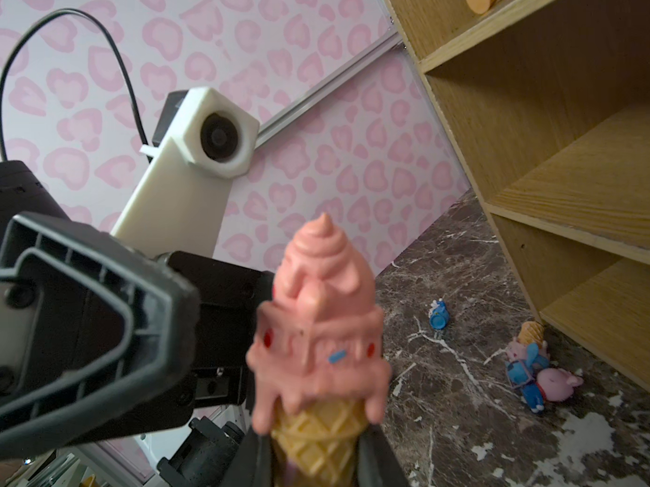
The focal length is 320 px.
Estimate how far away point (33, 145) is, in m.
0.56
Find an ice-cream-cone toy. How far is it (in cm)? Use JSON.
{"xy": [320, 369], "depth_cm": 7.3}
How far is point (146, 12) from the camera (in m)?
0.59
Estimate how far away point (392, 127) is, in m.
0.77
